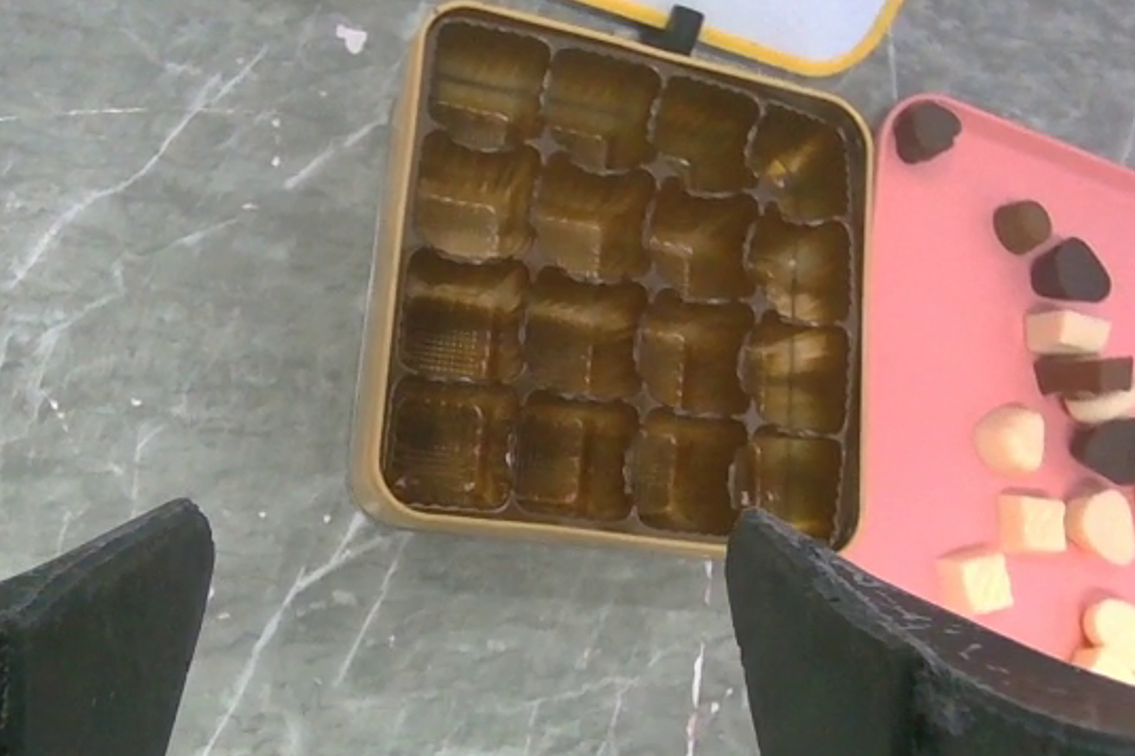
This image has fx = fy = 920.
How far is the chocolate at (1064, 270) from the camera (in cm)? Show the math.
True size: about 3.5 cm
Edge pixels: (1032, 270), (1106, 270)
Apparent size = 1106 - 1032 = 74 px
Depth = focal length * true size / apparent size = 920 * 3.5 / 74 = 43.5 cm
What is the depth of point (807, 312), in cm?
36.1
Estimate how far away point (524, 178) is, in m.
0.337
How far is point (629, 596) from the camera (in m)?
0.362
